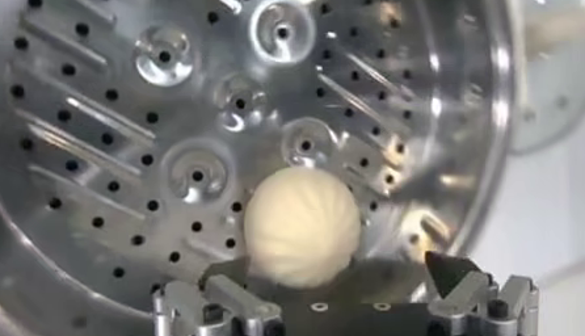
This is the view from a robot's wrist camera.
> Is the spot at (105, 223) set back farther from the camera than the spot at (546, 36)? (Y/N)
N
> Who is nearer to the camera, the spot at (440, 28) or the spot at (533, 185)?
the spot at (440, 28)
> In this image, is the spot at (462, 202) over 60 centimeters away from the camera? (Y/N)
N
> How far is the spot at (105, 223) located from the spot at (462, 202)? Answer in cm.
approximately 22 centimeters
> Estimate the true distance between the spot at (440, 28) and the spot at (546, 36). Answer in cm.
approximately 25 centimeters
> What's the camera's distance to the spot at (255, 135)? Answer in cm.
approximately 28 centimeters
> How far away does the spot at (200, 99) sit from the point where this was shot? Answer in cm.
approximately 26 centimeters
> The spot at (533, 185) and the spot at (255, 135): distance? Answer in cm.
approximately 43 centimeters
